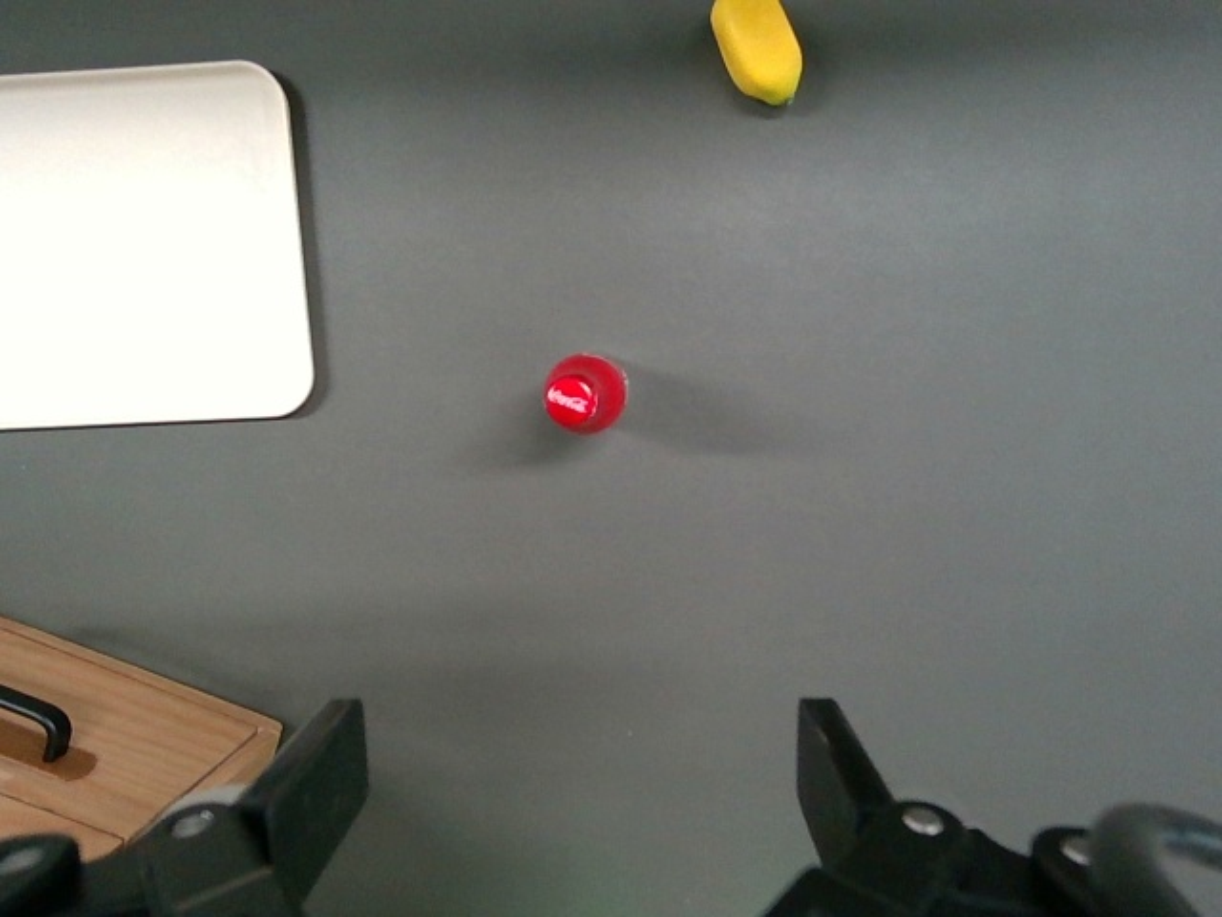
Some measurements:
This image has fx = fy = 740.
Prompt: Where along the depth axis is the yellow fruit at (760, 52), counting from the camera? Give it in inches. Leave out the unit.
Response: 19.4

